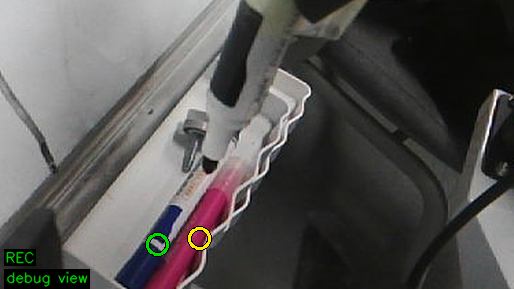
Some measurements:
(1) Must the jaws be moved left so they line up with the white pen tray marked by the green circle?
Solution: Yes
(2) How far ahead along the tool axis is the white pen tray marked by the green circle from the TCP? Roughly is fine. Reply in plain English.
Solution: The white pen tray marked by the green circle: 25 centimeters.
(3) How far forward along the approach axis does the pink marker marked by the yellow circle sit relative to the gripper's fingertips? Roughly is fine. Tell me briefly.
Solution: Around 26 centimeters to go.
